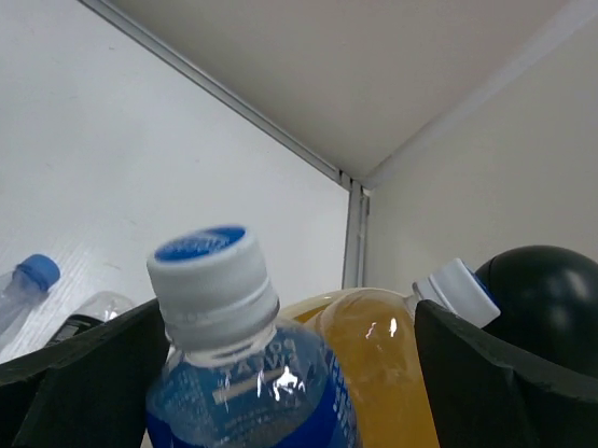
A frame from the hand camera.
Question: Would a person facing the camera see the orange bottle at pixel <366, 325> to the left of the blue-capped bottle at pixel <253, 430>?
Answer: yes

Question: Reading this photo right to left, which comes first, the orange bottle at pixel <366, 325> or the blue-capped bottle at pixel <253, 430>?
Answer: the orange bottle

